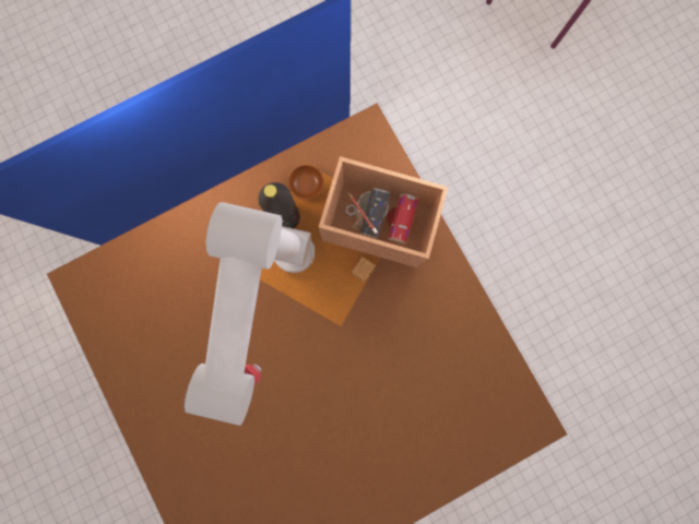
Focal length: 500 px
**What's nearer the camera in this picture, the spot at <27, 347> or the block at <363, 269>?**
the block at <363, 269>

**How far is the spot at <92, 483> from me, looking through this camera? Answer in m.**
2.16 meters

**How far back from the lens is the spot at <466, 162>? Answer in m.**
2.33 meters

**What's the depth of the bowl at <306, 181> in this frame? Answer in m.**
1.54 meters

